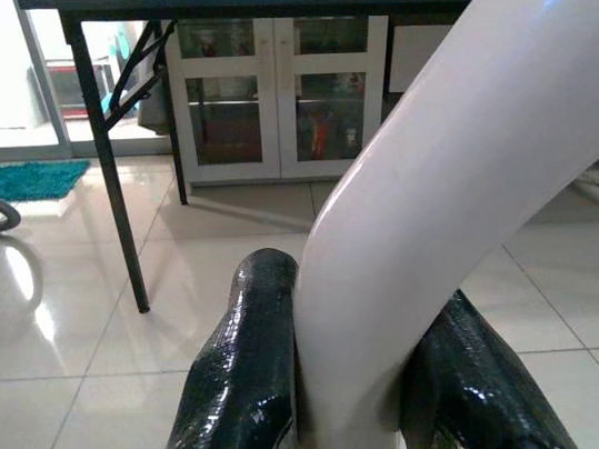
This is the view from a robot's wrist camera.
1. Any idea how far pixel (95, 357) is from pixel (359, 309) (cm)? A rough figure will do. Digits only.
100
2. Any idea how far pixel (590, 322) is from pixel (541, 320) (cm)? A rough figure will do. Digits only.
10
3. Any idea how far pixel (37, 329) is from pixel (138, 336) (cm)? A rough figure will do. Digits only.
24
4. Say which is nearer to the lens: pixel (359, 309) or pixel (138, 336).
pixel (359, 309)
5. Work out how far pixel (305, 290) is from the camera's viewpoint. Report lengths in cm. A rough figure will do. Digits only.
7
